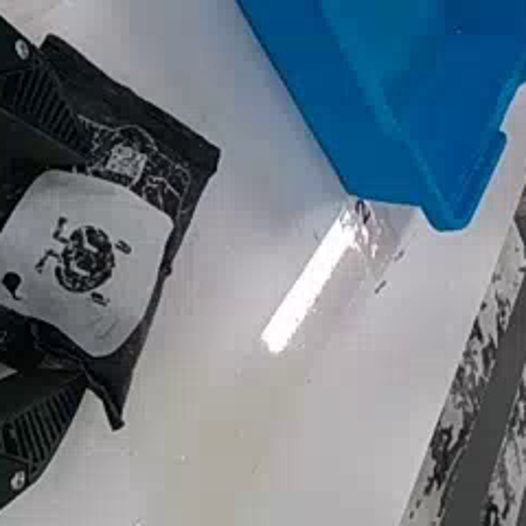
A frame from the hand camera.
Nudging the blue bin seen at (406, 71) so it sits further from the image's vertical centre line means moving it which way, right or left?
Right.
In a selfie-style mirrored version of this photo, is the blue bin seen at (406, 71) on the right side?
No.
